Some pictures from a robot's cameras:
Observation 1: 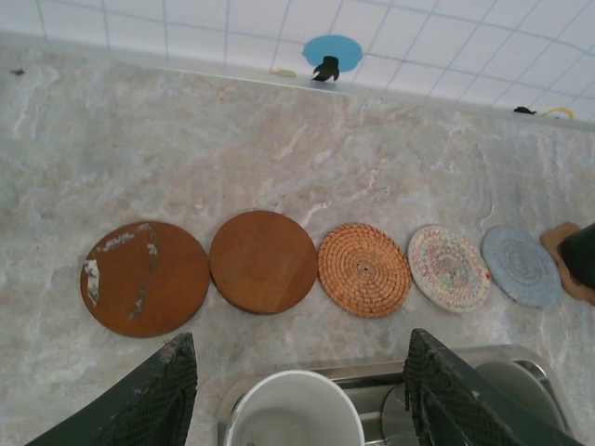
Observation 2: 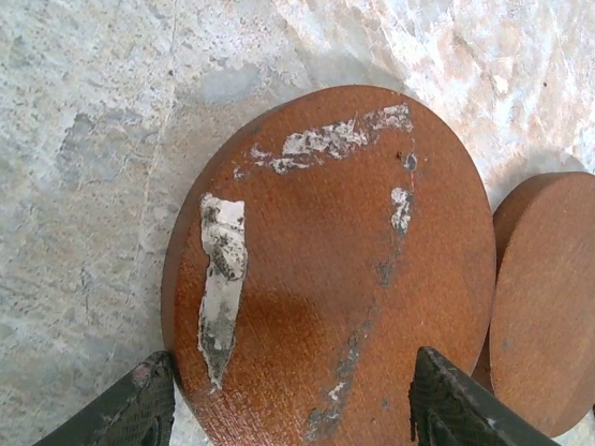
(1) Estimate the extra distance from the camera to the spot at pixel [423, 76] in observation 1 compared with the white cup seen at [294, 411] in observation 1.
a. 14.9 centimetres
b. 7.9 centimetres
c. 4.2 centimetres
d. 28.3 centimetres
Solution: d
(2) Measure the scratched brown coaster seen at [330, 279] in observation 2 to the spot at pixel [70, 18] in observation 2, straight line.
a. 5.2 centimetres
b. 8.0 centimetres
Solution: b
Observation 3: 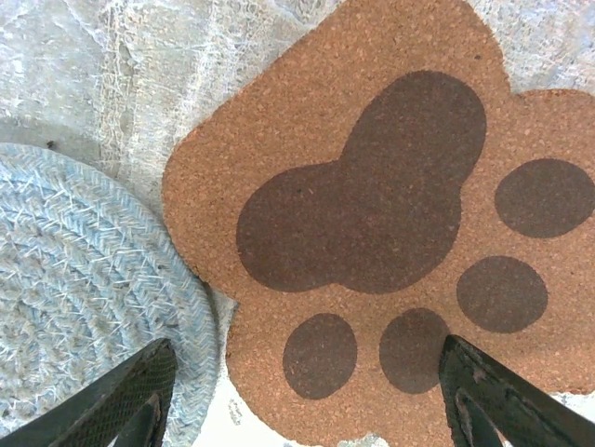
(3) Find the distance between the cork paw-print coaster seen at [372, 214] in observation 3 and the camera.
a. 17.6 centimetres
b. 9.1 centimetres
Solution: b
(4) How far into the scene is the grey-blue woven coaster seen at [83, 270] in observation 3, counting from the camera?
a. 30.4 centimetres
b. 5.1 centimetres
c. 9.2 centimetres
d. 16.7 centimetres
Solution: c
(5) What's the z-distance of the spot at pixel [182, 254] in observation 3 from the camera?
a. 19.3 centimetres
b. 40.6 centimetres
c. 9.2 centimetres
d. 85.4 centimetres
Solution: c
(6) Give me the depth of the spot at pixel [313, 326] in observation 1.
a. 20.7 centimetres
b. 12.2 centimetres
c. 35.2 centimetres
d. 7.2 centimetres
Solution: c
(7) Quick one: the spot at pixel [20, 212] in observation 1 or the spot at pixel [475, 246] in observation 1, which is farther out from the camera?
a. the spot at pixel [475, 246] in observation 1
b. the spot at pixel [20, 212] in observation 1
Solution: a
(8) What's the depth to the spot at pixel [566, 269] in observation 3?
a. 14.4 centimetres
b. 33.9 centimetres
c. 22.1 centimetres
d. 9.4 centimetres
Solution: d
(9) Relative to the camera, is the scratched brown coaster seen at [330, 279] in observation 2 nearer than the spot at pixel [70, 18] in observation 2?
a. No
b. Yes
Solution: a
